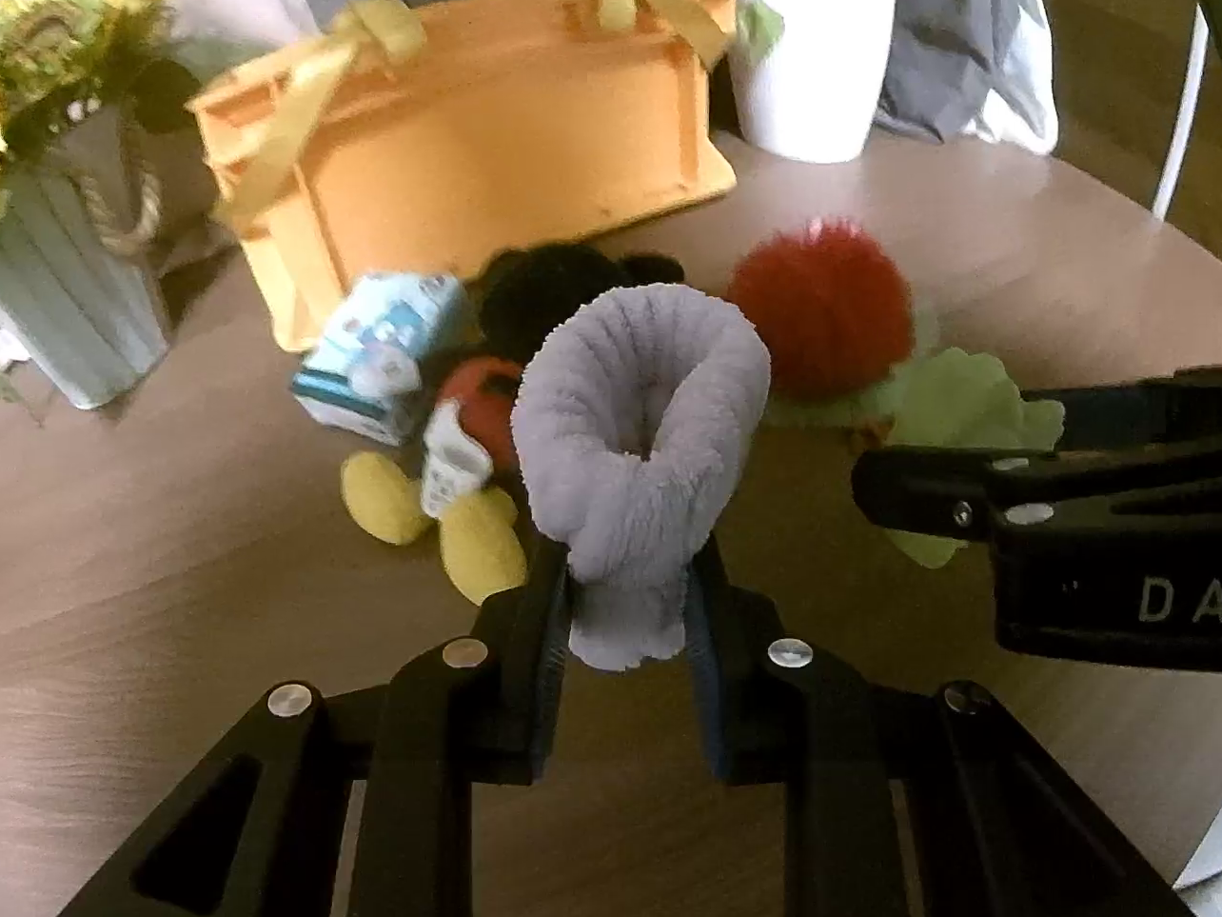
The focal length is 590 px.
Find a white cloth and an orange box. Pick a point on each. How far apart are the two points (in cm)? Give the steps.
White cloth: pixel (640, 403), depth: about 13.9 cm
Orange box: pixel (529, 123), depth: about 26.9 cm
Difference across the image: about 14.7 cm
Depth difference = 26.9 - 13.9 = 13.0 cm
Straight-line distance = sqrt(difference across the image^2 + depth difference^2) = sqrt(14.7^2 + 13.0^2) = 19.6 cm
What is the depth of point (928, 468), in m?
0.110
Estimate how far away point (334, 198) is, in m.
0.237
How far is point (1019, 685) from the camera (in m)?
0.134
